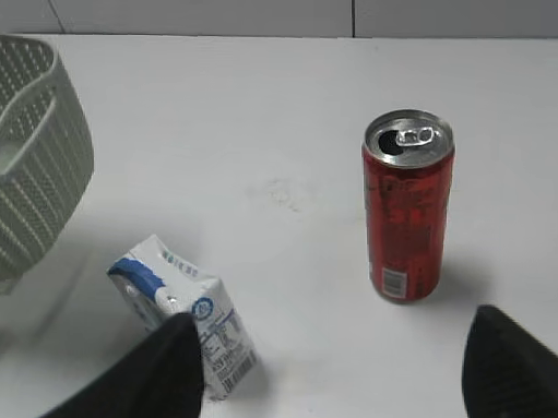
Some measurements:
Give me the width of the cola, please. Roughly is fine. Roughly 5cm.
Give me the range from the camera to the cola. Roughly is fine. Roughly 33cm.
